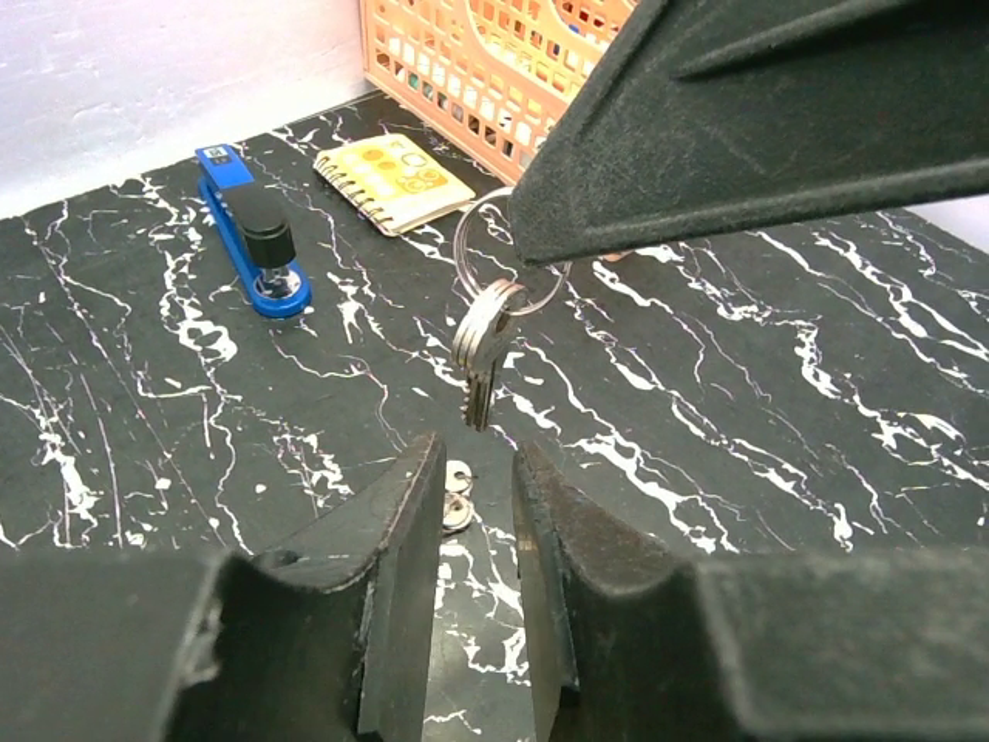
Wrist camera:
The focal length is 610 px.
<question>Sorting the yellow notepad and the thin silvery key seen at 486,333 by pixel row counted from the top, smallest first, which ends up first in the list: the yellow notepad or the thin silvery key seen at 486,333?</question>
<answer>the yellow notepad</answer>
<question>Does moving the blue stapler rightward, as the camera sees it, eat into the gap between it and the thin silvery key seen at 486,333?</question>
<answer>yes</answer>
<question>Passing an item from the spot of the blue stapler to the spot of the thin silvery key seen at 486,333, which image direction does it move: left or right?</question>
<answer>right</answer>
<question>After exchanging the positions of the yellow notepad and the thin silvery key seen at 486,333, would the camera see the thin silvery key seen at 486,333 as the nearer of the two?</question>
<answer>no</answer>
<question>If a sonar at the camera pinged, whose echo would come back first, the thin silvery key seen at 486,333 or the blue stapler?</question>
<answer>the thin silvery key</answer>
<question>If a perception system reported the yellow notepad's side relative to the gripper in the camera view with left and right swapped by a bug, which side would it report, right or left?</question>
<answer>right</answer>
